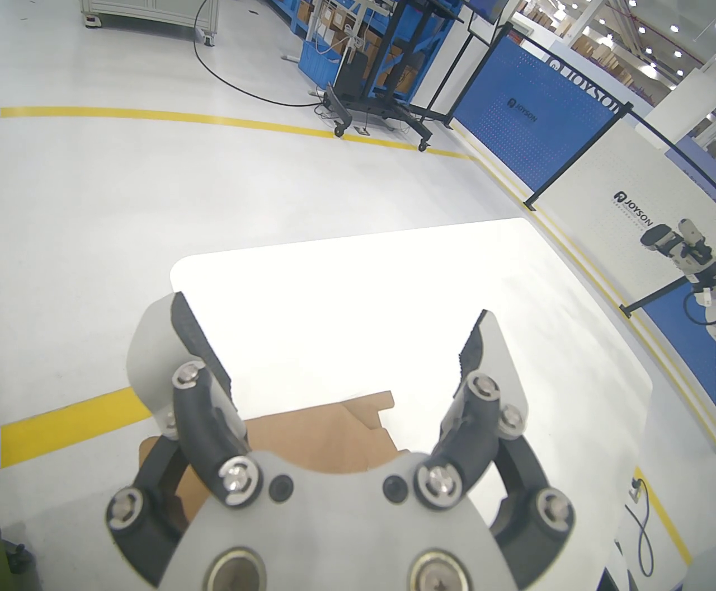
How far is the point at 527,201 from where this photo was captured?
113.78 inches

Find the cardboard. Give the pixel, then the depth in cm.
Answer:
[330,437], 25.6 cm

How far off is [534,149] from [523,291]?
10.341ft

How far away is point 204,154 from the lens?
1335 mm

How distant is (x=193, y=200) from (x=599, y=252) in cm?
347.8

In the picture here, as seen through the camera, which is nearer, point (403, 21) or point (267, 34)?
point (403, 21)

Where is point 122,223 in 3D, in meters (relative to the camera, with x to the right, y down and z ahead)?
(-0.823, -0.288, 0.963)

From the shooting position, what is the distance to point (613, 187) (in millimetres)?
2296

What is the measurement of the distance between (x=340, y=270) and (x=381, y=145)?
230.4 centimetres

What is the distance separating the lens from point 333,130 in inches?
81.05

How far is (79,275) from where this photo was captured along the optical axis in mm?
810

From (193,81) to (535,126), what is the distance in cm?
321.5

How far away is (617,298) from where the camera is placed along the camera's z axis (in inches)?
96.31

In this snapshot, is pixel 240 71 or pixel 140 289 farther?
pixel 240 71

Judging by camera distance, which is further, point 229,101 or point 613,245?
point 613,245

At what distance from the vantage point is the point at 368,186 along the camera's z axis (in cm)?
178.7

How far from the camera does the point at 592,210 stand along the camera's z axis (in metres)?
2.479

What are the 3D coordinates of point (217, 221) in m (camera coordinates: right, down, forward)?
(-0.536, -0.341, 1.141)
